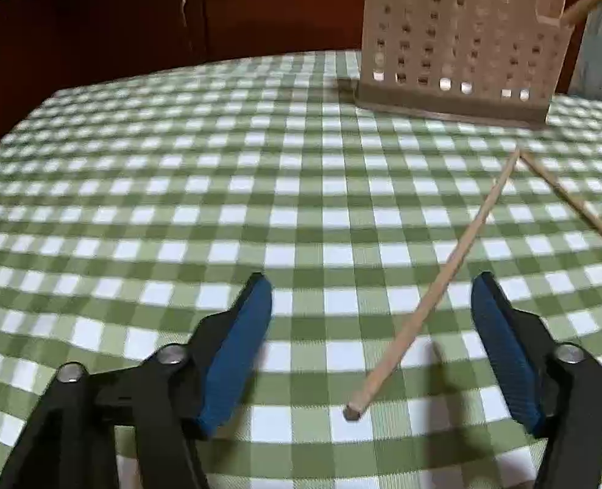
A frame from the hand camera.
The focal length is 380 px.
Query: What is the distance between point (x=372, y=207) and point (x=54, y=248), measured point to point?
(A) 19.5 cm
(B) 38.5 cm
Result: A
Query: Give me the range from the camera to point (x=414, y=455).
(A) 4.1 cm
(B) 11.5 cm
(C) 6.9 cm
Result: B
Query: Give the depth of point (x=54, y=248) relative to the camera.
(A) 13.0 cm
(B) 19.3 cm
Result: B
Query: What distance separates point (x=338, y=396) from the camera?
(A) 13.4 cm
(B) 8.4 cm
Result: A
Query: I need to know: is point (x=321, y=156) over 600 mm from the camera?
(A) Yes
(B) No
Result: B
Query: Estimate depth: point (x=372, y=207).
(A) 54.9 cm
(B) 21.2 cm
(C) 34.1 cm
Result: B
